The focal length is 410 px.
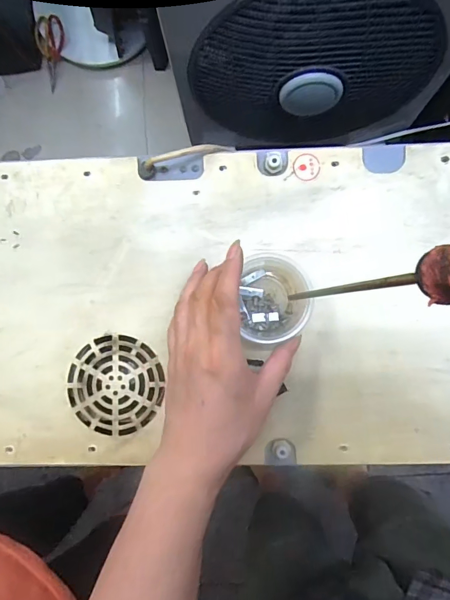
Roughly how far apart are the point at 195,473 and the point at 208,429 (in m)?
0.032

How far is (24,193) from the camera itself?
16.33 inches

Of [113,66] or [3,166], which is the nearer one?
[3,166]

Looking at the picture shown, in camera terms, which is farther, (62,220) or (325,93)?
(325,93)

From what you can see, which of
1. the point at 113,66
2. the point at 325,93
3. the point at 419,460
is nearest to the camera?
the point at 419,460

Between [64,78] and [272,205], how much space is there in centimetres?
107.7

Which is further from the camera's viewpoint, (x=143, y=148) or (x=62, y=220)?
(x=143, y=148)

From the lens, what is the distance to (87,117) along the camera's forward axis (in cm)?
118.5

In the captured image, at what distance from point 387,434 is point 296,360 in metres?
0.109

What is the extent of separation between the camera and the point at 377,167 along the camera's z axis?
0.394 m

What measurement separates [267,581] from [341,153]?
60.4 cm

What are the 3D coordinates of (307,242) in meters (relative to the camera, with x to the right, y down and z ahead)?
(0.081, -0.056, 0.396)

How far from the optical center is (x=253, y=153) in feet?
1.306

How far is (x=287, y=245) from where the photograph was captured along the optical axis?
39.6 centimetres

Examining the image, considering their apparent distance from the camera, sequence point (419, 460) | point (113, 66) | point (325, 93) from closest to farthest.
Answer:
point (419, 460) → point (325, 93) → point (113, 66)

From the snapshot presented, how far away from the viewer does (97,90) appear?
1.168 metres

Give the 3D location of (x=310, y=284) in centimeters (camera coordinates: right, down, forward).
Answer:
(8.1, -1.4, 38.7)

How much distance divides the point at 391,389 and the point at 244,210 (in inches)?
8.81

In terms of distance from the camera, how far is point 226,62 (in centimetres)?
51.2

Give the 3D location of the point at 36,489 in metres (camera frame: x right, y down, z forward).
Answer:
(-0.394, 0.396, 0.849)

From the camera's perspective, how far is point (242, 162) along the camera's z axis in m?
0.398

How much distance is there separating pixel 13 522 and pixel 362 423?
0.757 metres

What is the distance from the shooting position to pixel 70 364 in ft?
1.340
